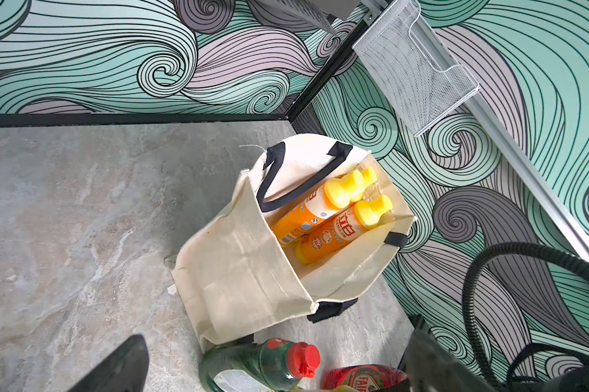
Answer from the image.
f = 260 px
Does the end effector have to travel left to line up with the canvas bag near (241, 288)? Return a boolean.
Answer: True
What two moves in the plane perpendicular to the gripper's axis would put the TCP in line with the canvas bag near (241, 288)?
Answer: Left: 4.1 centimetres, then down: 13.9 centimetres.
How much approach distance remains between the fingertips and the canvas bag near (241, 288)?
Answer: 16.0 centimetres.
